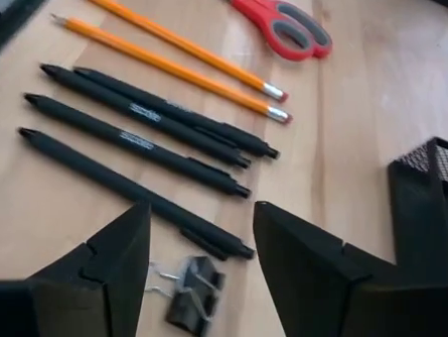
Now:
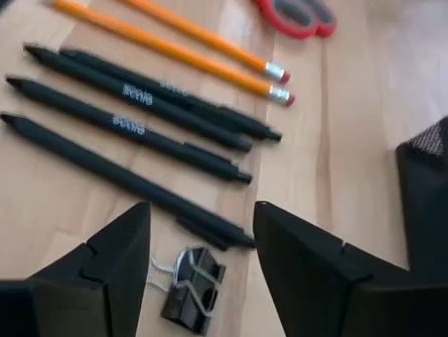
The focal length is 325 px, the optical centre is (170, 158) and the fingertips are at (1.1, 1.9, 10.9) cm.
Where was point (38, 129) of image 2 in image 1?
[53, 143]
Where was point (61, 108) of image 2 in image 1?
[74, 124]
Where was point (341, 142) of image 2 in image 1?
[335, 161]
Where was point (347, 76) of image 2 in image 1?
[342, 96]
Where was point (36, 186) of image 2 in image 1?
[51, 197]
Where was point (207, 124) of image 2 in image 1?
[209, 141]
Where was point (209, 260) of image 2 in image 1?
[210, 268]
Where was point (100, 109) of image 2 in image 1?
[109, 125]
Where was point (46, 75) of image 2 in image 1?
[60, 92]
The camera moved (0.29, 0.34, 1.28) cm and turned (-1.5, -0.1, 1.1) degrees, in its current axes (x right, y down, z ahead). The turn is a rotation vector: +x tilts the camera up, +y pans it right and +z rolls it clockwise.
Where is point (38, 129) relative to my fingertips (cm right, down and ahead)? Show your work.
In image 1: (53, 143)
Lens distortion: small
With the camera's turn undone = (53, 143) rotated by (1.5, 0.1, -1.1) degrees = (53, 137)
Shift in x = 53 - 38 = 15 px
Pixels from centre = 53 - 170 = -117 px
Depth = (focal length · move right - pixels from centre · move ahead) / shift = (325 · 0.29 - (-117) · 1.28) / 15 = (94.25 - (-149.76)) / 15 = 244.01 / 15 = 16.3 cm
Right of the camera = (x - centre x) · depth / focal length = (38 - 170) · 16.3 / 325 = -6.6 cm
Down from the camera = (y - centre y) · depth / focal length = (129 - 158) · 16.3 / 325 = -1.5 cm
Offset = (right, down, depth) - fingertips = (-6.6, -1.5, 16.3) - (1.1, 1.9, 10.9) = (-7.7, -3.4, 5.4) cm
If I closed now, would that point be between the fingertips? no
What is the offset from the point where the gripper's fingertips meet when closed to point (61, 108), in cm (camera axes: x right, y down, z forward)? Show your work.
In image 1: (74, 124)
Lens distortion: small
With the camera's turn undone = (74, 124) rotated by (1.5, 0.1, -1.1) degrees = (74, 117)
Shift in x = 74 - 61 = 13 px
Pixels from centre = 74 - 170 = -96 px
Depth = (focal length · move right - pixels from centre · move ahead) / shift = (325 · 0.29 - (-96) · 1.28) / 13 = (94.25 - (-122.88)) / 13 = 217.13 / 13 = 16.7 cm
Right of the camera = (x - centre x) · depth / focal length = (61 - 170) · 16.7 / 325 = -5.6 cm
Down from the camera = (y - centre y) · depth / focal length = (108 - 158) · 16.7 / 325 = -2.6 cm
Offset = (right, down, depth) - fingertips = (-5.6, -2.6, 16.7) - (1.1, 1.9, 10.9) = (-6.7, -4.5, 5.8) cm
If I closed now, would that point be between the fingertips? no
